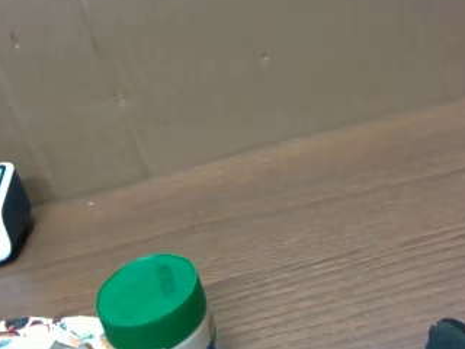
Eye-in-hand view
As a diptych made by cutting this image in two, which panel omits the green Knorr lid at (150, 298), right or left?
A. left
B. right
B
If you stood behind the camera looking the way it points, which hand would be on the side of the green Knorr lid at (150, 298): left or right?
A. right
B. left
B
